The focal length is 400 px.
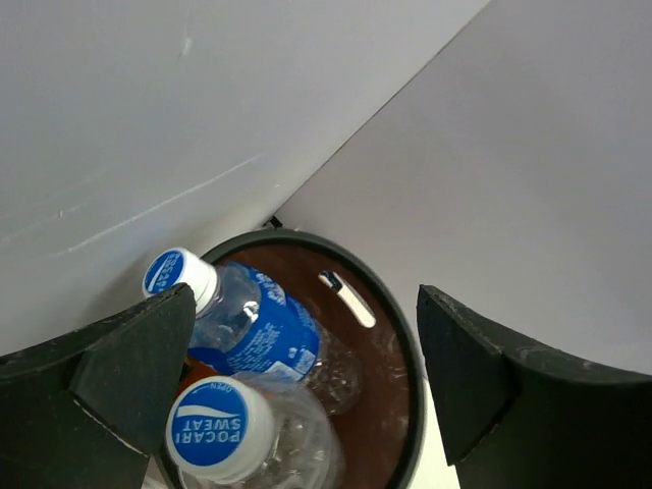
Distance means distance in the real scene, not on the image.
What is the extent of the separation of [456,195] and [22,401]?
437 mm

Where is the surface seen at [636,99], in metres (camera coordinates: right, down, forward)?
(0.256, -0.120, 0.319)

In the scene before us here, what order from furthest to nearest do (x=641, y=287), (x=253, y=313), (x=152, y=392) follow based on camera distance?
(x=641, y=287) > (x=253, y=313) > (x=152, y=392)

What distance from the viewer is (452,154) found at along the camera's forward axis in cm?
42.1

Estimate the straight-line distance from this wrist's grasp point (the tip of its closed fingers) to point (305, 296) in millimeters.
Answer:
188

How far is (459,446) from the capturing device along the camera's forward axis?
0.103 m

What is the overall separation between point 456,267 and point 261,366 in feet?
1.117

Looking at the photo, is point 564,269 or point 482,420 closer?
point 482,420

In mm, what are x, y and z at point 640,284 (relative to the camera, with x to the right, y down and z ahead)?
(317, 36, 389)

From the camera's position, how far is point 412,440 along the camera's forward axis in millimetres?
272

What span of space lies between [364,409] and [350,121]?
0.257 meters

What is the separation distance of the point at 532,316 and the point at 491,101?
0.840 feet

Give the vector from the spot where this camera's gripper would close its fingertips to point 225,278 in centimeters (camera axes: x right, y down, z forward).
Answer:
(-4.6, 0.0, 7.1)

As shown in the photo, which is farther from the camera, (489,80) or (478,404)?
(489,80)

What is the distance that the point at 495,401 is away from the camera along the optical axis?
0.081m

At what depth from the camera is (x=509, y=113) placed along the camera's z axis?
14.66 inches

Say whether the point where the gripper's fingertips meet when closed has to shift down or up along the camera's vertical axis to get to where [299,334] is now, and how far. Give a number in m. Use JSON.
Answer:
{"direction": "down", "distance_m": 0.035}

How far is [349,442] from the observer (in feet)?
0.988

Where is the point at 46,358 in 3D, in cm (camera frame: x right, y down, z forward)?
(-5.4, 2.2, 7.9)

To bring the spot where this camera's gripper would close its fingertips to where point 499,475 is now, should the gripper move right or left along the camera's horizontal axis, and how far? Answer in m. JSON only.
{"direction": "right", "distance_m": 0.042}

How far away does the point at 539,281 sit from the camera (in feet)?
1.455

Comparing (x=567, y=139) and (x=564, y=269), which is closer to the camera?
(x=567, y=139)

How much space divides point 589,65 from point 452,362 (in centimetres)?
33.7

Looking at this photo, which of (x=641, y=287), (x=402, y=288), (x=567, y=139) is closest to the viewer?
(x=567, y=139)

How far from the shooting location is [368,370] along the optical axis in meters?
0.318

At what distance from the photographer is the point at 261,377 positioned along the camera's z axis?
0.224 m

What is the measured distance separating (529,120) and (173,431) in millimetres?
379
